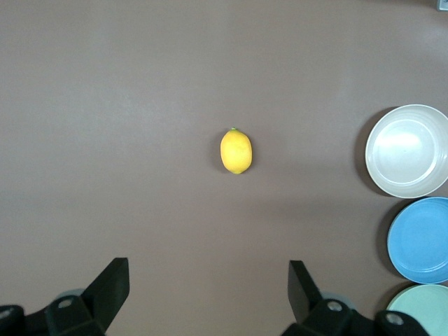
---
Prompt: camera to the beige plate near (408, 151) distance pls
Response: ~58.0cm

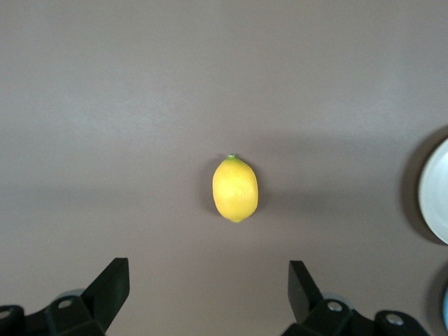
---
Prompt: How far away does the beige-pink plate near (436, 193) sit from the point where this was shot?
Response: ~40.7cm

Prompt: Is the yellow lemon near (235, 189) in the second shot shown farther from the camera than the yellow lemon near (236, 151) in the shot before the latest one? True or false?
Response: False

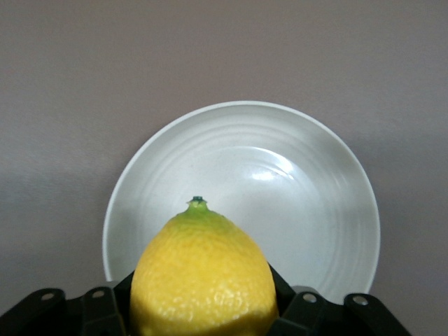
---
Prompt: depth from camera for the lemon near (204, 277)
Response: ~9.7cm

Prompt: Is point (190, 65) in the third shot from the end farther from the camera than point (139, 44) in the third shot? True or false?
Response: True

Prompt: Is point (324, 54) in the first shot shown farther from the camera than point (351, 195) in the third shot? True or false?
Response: True

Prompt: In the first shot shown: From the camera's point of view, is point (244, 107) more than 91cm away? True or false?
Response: False

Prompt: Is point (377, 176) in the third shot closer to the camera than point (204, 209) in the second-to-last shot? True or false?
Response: True

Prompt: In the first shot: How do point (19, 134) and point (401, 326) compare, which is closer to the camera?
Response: Point (401, 326)

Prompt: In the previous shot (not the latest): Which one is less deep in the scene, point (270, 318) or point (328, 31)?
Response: Point (328, 31)

